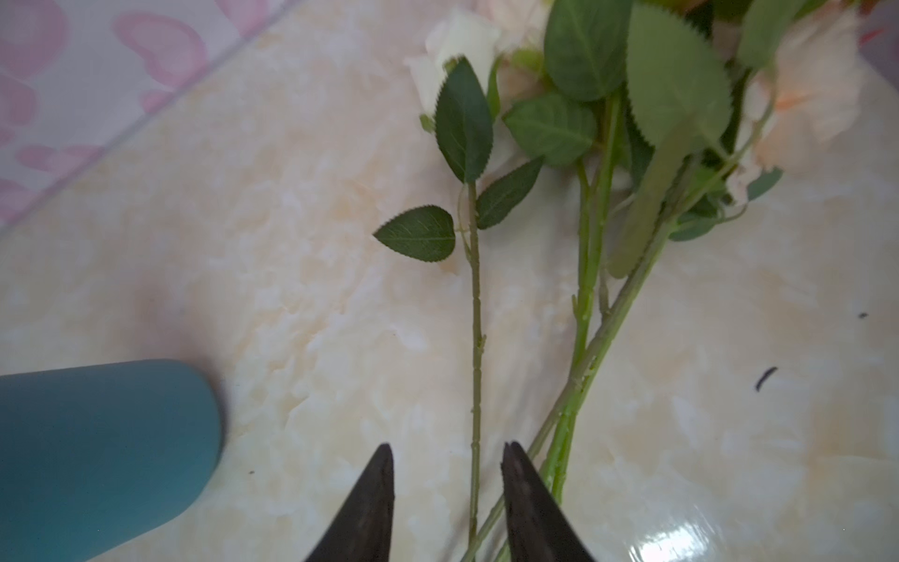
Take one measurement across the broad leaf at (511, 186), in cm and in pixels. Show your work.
Physical size ≈ 4.6 cm
Edge pixels: (476, 221), (542, 157)
Size in pixels = √((542 - 476)² + (221 - 157)²) = 92 px
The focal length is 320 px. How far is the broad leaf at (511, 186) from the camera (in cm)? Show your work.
Distance = focal length · physical size / size in pixels = 320 · 4.6 / 92 = 16.0 cm
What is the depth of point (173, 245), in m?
0.254
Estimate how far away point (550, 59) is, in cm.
15.7
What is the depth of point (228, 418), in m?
0.219
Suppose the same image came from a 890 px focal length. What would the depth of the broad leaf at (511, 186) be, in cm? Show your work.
Distance = focal length · physical size / size in pixels = 890 · 4.6 / 92 = 44.5 cm
